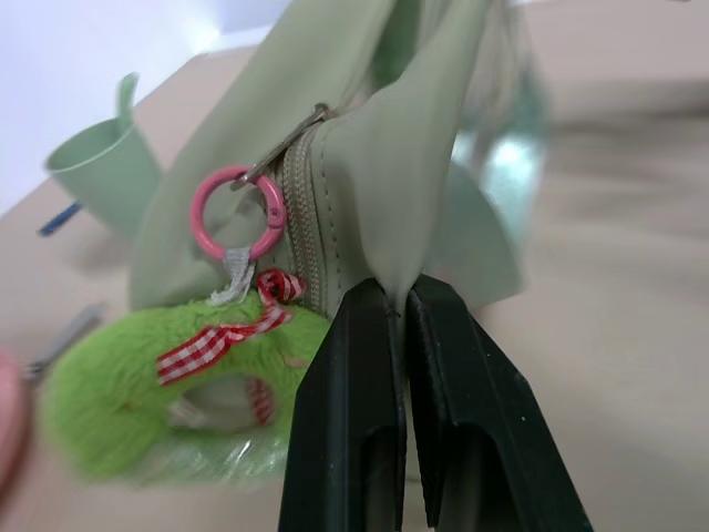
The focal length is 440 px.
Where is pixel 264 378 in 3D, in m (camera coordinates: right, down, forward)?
(-0.021, 0.026, 0.103)

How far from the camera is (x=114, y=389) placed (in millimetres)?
94

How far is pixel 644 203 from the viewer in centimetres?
27.1

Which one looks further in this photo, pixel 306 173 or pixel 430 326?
pixel 306 173

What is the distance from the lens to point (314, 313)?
0.107 meters

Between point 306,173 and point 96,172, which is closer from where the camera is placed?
point 306,173

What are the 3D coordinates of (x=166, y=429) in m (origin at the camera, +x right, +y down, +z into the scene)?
(-0.045, 0.039, 0.103)

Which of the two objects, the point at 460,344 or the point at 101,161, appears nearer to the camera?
the point at 460,344

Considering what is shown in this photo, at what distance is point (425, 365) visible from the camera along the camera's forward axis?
6.8 cm

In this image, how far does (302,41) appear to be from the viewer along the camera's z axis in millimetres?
128

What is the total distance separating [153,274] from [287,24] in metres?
0.083

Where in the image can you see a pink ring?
(236,213)

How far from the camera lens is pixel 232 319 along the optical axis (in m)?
0.102

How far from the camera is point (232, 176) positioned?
110 millimetres

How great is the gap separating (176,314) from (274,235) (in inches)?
1.17

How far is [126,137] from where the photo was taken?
1.027ft

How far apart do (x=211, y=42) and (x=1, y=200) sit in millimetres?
485

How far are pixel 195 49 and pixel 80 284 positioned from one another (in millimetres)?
601
